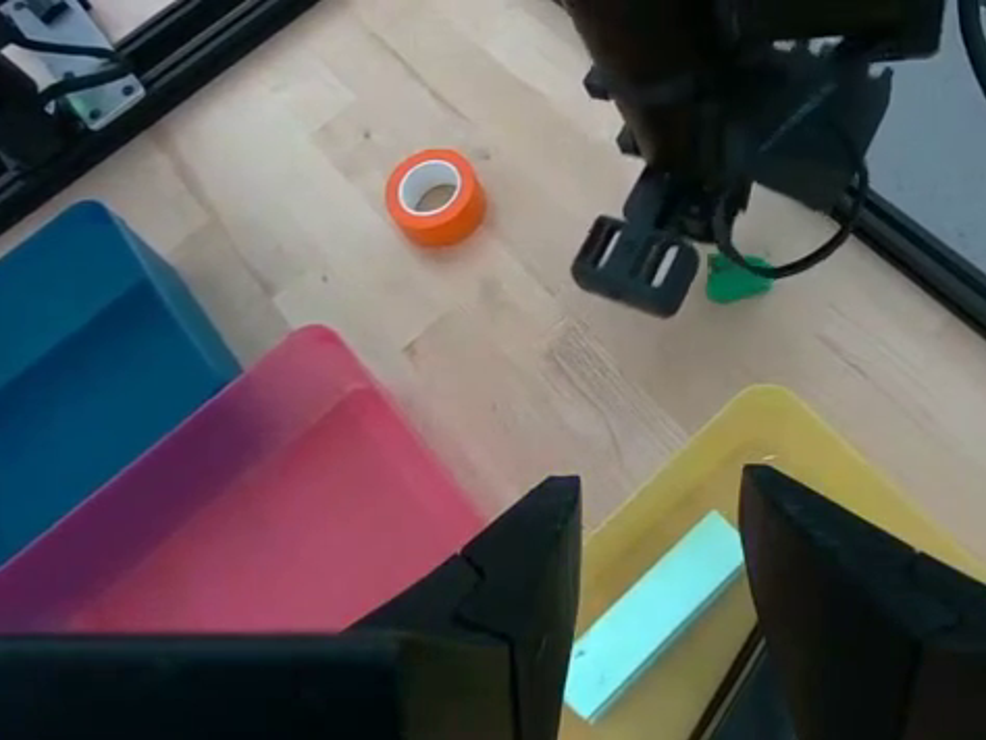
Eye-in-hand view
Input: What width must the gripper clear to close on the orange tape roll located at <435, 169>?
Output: 59 mm
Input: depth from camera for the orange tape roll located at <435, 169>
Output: 447 mm
